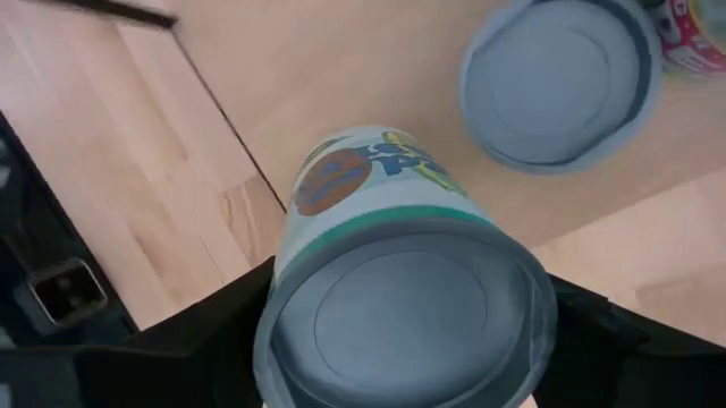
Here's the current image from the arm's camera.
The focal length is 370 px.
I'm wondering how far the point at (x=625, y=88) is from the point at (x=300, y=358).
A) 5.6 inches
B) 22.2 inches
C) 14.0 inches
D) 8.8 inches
A) 5.6 inches
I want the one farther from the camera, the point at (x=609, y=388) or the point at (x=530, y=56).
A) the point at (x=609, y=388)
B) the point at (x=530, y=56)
B) the point at (x=530, y=56)
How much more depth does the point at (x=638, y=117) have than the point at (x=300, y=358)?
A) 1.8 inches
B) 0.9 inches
A) 1.8 inches
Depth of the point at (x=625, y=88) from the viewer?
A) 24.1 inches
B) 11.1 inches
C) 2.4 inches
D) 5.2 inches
D) 5.2 inches
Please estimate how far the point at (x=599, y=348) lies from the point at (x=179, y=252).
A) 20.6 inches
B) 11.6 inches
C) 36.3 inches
B) 11.6 inches
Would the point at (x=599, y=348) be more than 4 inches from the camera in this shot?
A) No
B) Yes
A) No
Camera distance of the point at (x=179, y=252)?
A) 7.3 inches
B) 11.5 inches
B) 11.5 inches
